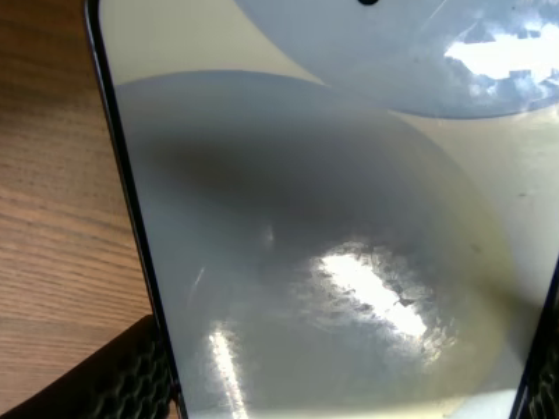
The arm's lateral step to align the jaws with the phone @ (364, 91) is 6 millimetres to the right.
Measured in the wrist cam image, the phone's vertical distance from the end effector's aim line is 55 millimetres up.
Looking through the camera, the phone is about 66 millimetres away.
